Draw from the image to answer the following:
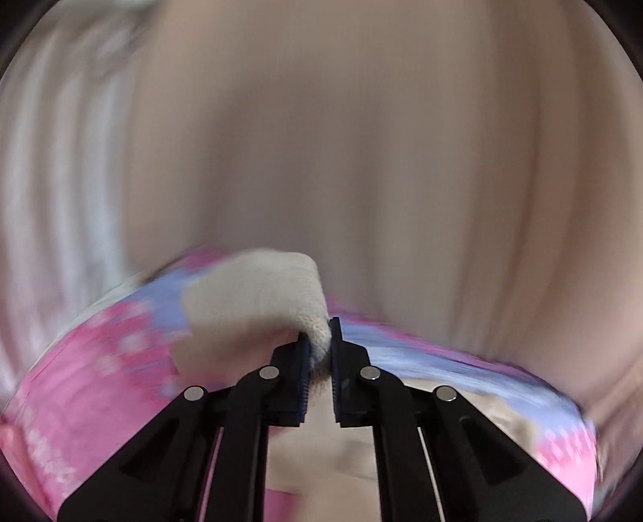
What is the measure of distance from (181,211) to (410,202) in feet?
1.21

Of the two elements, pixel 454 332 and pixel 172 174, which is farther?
pixel 454 332

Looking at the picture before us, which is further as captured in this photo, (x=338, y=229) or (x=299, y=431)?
(x=338, y=229)

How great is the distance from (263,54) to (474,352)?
685 millimetres

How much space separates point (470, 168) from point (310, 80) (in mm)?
233

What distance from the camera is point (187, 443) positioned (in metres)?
0.04

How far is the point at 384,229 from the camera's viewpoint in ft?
1.20

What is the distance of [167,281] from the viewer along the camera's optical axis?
0.39m

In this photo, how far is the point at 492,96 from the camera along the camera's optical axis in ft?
0.63

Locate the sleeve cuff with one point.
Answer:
(257,297)

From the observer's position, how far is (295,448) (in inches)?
9.85

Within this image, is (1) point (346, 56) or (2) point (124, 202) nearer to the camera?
(1) point (346, 56)

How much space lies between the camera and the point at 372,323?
1.614 feet

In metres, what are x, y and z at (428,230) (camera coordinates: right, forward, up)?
(0.160, 0.339, 0.046)

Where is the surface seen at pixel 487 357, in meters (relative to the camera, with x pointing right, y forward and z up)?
(0.404, 0.463, -0.230)

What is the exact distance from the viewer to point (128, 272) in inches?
14.57

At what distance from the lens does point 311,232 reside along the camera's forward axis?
1.339 feet

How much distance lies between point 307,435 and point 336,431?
0.04 m
